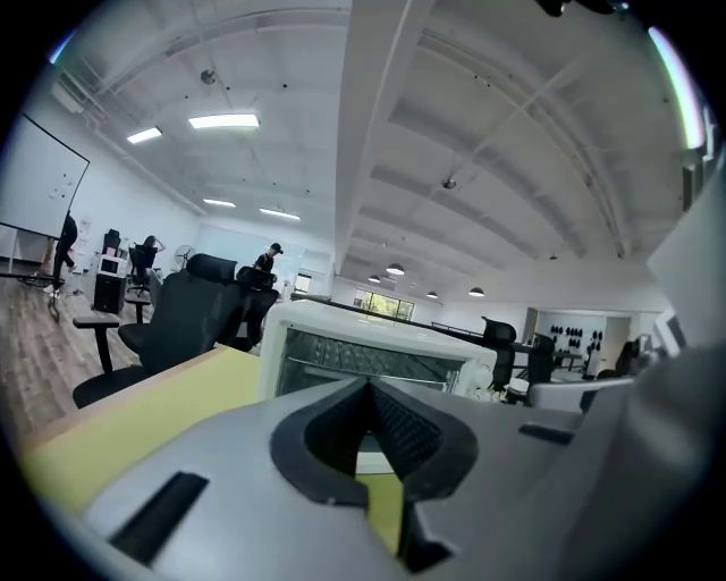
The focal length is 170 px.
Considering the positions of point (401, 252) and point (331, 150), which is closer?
point (331, 150)

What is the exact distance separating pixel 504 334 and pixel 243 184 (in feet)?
20.046

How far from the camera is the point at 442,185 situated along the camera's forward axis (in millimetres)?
1964

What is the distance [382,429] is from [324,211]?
5.285 meters

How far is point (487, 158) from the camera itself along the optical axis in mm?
1854

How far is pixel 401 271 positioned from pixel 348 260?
238.3cm

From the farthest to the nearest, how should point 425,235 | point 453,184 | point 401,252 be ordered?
point 401,252 > point 425,235 > point 453,184

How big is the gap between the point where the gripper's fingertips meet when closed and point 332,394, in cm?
3.7

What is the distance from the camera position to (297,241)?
16.432ft

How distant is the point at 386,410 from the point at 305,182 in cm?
464.7

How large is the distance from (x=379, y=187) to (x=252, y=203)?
156.08 inches

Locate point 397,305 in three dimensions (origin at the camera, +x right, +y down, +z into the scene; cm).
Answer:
(118.5, 46.2, 620.1)

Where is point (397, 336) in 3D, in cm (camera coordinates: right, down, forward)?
(4.9, 6.5, 25.2)

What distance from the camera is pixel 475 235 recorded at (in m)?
3.886

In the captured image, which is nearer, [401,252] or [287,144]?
[287,144]

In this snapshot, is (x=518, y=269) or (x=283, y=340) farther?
(x=518, y=269)

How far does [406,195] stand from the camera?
131.09 inches

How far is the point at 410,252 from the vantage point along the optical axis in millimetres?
5253

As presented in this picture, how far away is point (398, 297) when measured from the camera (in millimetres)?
6249

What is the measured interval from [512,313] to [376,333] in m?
6.515

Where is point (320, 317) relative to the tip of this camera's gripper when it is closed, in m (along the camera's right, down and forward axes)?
(-0.070, -0.020, 0.124)

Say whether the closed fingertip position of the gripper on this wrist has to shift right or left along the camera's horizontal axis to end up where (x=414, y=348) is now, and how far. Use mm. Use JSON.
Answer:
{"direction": "right", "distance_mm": 69}

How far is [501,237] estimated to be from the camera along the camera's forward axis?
349.5cm

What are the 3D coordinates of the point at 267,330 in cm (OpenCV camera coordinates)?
(-13.4, 5.1, 21.3)

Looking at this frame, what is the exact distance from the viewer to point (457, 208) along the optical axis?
10.551ft

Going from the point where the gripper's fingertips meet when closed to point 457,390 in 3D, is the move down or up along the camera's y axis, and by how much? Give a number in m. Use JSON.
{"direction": "down", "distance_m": 0.134}

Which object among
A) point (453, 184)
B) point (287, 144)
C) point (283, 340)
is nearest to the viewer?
point (283, 340)
